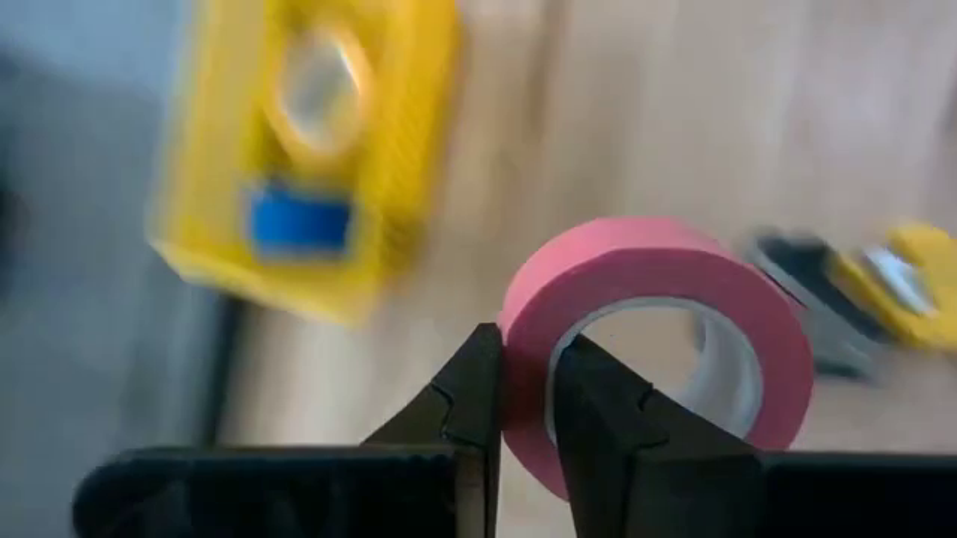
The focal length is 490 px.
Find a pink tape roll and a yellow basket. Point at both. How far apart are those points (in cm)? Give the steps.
Pink tape roll: at (616, 260), depth ~ 8.2 cm
Yellow basket: at (404, 29), depth ~ 16.7 cm
Gap across the image ~ 9.6 cm
Depth gap = 16.7 - 8.2 = 8.5 cm
Distance = sqrt(gap across the image**2 + depth gap**2) = sqrt(9.6**2 + 8.5**2) = 12.8 cm
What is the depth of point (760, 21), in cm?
17.5
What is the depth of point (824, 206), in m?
0.17
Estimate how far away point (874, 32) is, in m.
0.16
